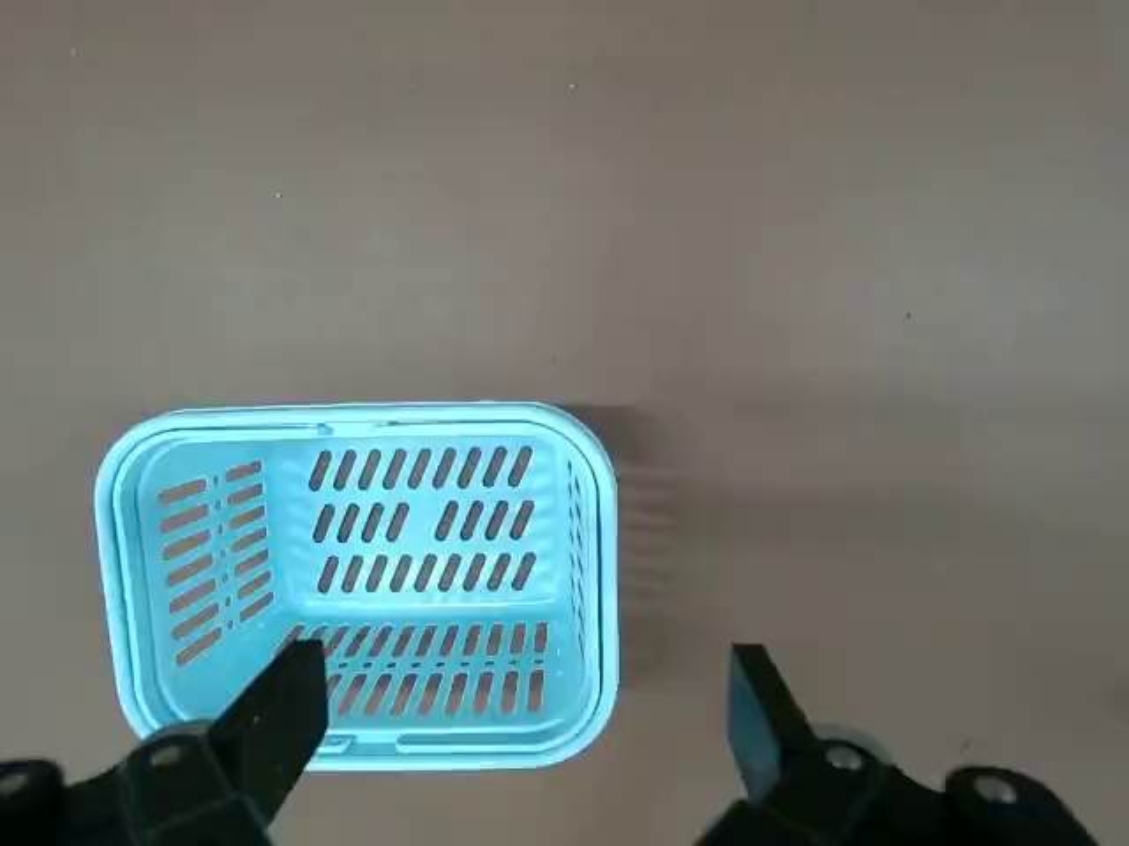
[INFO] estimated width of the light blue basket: 12.7 in
